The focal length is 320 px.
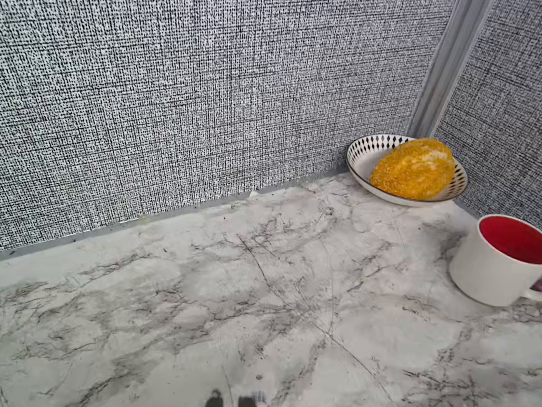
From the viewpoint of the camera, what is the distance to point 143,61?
1.385 feet

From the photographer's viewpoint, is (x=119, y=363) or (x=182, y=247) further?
(x=182, y=247)

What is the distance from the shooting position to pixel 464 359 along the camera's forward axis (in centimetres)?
38.8

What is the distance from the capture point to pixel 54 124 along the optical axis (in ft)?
1.322

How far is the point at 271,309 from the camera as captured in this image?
0.402 meters

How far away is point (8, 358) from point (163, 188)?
30.6 centimetres

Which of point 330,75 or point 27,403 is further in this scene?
point 330,75

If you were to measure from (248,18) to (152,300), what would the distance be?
38.0 centimetres

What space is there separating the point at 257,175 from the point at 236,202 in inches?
3.17

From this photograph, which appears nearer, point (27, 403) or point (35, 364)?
point (27, 403)

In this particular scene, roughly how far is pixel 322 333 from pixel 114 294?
264 mm

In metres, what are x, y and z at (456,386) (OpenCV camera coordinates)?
(0.194, 0.183, 0.364)

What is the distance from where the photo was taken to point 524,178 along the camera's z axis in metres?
0.596

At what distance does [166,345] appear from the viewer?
0.347 meters

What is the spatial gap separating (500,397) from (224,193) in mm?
445

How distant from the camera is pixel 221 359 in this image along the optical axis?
34.5 centimetres

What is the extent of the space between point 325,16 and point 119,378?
537mm

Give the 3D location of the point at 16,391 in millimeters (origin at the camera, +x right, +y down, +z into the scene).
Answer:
(-263, 182, 287)

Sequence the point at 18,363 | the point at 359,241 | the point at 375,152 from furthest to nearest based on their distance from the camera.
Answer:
the point at 375,152 → the point at 359,241 → the point at 18,363

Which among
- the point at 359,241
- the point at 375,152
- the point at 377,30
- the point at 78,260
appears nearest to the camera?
the point at 78,260

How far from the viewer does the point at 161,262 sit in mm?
435

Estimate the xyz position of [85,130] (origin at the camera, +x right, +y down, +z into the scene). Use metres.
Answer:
(-0.260, -0.095, 0.427)

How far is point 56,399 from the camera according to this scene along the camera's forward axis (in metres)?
0.288
